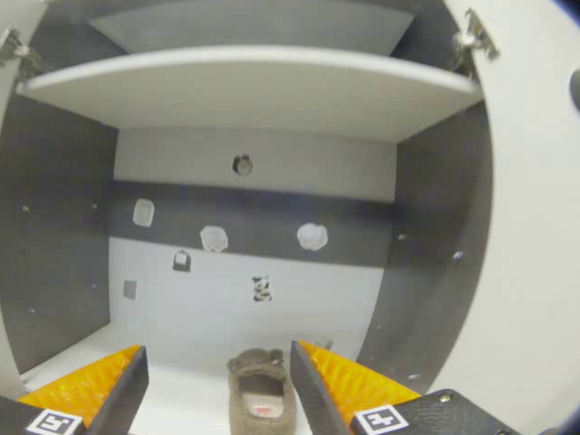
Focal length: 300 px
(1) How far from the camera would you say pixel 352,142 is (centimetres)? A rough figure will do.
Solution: 47 cm
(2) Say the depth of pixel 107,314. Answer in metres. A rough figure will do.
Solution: 0.46 m
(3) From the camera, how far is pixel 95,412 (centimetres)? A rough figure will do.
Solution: 6 cm
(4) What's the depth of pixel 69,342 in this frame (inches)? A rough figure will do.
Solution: 13 in
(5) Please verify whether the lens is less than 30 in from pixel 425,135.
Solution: yes
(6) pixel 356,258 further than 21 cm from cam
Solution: yes
